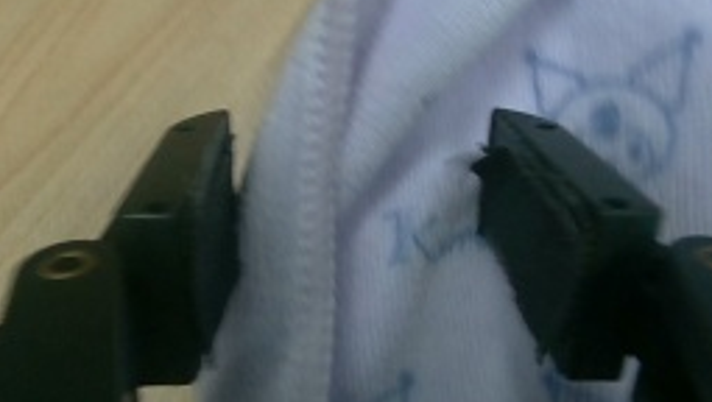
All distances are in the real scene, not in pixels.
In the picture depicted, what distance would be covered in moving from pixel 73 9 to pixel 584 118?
0.11 meters

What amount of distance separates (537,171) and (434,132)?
2.2cm

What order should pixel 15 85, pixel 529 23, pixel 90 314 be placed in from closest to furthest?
pixel 90 314 → pixel 529 23 → pixel 15 85

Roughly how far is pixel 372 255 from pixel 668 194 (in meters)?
0.05

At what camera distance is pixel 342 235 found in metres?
0.10

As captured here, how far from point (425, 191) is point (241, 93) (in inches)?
1.83

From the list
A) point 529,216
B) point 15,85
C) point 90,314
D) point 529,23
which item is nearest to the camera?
point 90,314

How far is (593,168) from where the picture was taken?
0.273 feet

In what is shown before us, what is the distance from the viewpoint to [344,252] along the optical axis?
97 mm

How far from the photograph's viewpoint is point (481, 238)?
98 mm

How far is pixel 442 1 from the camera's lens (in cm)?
10.4

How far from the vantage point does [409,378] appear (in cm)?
9.3

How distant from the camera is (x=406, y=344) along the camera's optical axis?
0.09 meters

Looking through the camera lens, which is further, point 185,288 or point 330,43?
point 330,43

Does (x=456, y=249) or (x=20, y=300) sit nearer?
(x=20, y=300)

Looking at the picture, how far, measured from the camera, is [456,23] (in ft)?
0.34

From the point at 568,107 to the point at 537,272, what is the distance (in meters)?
0.04

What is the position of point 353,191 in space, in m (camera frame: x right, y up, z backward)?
(-0.001, 0.002, -0.097)

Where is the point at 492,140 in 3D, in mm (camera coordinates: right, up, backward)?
(22, 10, -98)

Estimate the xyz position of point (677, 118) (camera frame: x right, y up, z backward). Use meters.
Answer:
(0.052, 0.014, -0.101)

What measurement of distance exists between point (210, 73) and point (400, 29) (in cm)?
4.3

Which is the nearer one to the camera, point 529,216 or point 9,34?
point 529,216

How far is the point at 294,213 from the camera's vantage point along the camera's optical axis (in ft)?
0.30
